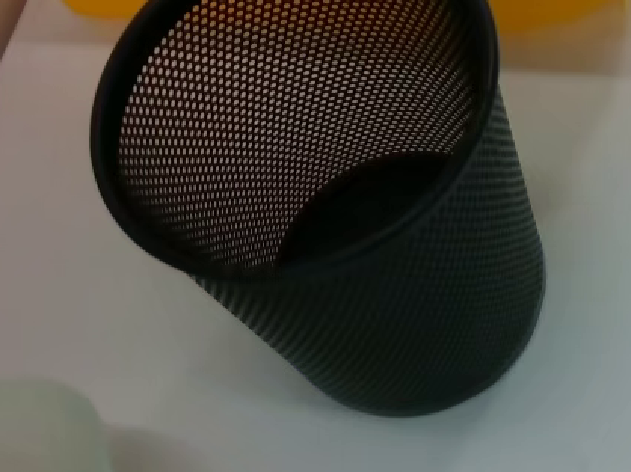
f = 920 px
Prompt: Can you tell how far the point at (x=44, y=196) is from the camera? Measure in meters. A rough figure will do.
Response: about 0.33 m

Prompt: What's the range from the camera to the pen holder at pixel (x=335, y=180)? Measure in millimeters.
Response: about 278 mm

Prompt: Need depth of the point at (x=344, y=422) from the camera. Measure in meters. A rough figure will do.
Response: about 0.25 m

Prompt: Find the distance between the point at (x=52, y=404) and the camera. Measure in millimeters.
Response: about 235 mm

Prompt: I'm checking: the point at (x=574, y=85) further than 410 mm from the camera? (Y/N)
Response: N

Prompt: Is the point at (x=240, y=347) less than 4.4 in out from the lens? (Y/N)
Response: N

